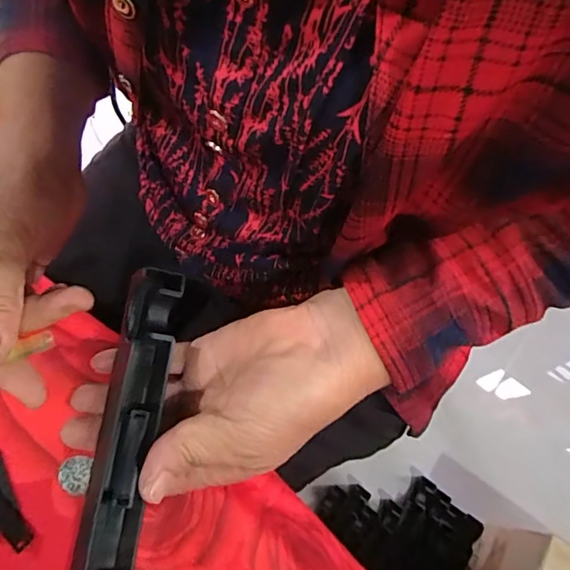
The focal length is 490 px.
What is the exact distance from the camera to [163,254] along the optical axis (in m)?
0.44

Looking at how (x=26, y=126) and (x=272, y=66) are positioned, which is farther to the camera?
(x=26, y=126)

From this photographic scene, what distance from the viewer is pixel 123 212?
1.422ft

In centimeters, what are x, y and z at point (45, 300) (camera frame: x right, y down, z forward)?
(-12.2, 0.7, 24.5)

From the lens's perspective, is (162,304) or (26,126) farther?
(162,304)

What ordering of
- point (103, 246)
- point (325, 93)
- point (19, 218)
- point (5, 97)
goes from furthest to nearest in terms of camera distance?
point (103, 246) > point (5, 97) > point (19, 218) > point (325, 93)

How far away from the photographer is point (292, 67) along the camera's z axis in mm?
185

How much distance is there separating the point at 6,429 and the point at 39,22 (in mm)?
248

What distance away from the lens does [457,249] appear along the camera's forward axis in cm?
26.1

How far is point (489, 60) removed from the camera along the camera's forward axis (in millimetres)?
134

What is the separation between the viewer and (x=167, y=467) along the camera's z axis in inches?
9.63

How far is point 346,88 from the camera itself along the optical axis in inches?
6.78

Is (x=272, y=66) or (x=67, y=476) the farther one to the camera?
(x=67, y=476)

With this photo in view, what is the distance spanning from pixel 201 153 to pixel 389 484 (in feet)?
2.23

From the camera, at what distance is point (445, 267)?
10.07 inches

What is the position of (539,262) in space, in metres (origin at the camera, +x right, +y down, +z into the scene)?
(0.128, -0.013, 0.254)

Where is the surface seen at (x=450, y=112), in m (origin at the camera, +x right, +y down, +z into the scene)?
(0.052, -0.055, 0.151)

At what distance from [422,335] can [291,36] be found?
0.15 metres

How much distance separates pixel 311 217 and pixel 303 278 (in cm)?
10.6

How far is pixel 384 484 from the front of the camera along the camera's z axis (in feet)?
2.67

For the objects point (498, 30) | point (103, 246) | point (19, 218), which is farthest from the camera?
point (103, 246)

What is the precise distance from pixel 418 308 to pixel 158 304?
14.4 cm

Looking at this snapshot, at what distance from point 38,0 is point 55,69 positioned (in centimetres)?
4.5
